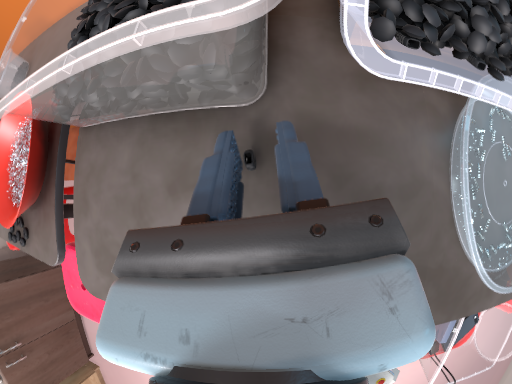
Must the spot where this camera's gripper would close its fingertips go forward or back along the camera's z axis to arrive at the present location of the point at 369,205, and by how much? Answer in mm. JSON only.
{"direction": "back", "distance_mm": 86}

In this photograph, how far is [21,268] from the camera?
780 mm

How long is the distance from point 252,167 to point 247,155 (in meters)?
0.01

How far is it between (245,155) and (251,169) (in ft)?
0.04

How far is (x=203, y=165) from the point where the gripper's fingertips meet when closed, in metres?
0.05

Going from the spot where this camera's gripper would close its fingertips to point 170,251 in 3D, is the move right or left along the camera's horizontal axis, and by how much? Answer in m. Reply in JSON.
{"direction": "left", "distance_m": 0.028}

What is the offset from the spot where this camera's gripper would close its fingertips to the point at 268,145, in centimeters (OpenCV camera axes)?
(1.0, -0.8, 4.6)

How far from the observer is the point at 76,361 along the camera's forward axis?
0.91 m

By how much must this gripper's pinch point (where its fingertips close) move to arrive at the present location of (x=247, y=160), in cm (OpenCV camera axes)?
(-0.9, 0.6, 4.1)

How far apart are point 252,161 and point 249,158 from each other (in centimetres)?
2.0

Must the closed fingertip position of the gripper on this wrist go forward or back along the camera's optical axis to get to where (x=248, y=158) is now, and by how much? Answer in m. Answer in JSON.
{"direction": "forward", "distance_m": 0.045}

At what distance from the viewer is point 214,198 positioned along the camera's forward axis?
0.10 metres

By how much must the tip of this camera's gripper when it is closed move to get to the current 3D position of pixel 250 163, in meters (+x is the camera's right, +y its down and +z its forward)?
(-0.006, 0.008, 0.047)

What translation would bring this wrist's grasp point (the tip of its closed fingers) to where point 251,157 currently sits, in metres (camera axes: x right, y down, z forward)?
(-0.005, 0.003, 0.045)

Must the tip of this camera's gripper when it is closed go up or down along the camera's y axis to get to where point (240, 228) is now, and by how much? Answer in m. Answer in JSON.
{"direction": "down", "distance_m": 0.044}

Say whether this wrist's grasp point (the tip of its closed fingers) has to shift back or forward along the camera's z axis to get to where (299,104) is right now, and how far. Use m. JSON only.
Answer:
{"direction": "forward", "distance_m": 0.042}

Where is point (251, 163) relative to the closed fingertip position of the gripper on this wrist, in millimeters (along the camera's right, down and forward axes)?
(-5, 10, 28)

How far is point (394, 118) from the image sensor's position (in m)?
0.18

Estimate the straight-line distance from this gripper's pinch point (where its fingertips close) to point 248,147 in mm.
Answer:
49

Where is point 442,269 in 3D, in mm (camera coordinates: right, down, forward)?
(193, 80, 168)
